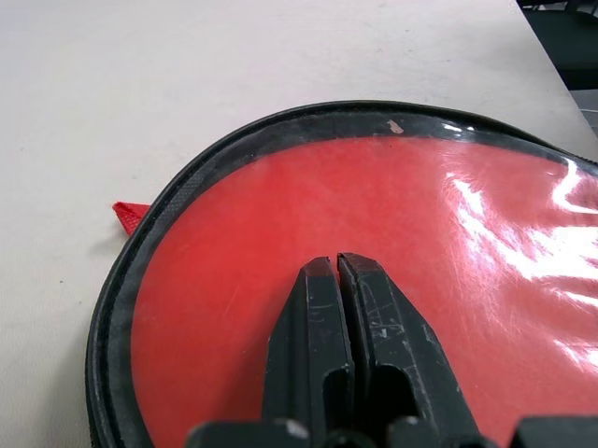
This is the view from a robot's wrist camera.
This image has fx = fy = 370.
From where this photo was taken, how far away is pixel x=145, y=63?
24.9 cm
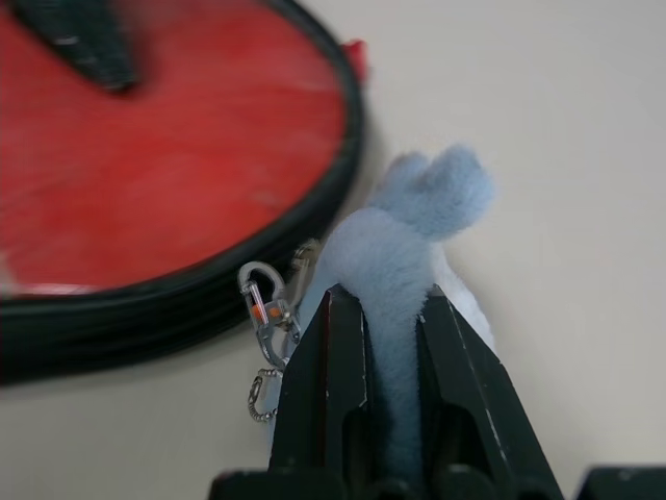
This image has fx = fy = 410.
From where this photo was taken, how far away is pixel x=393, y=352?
7.2 cm
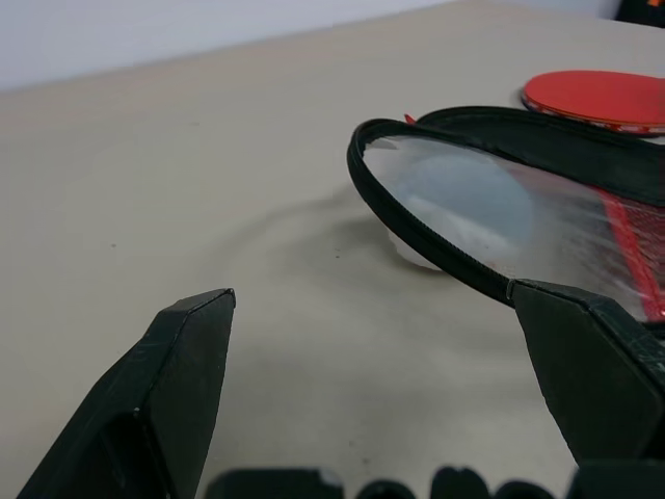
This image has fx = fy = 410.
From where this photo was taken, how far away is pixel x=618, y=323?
6.9 cm
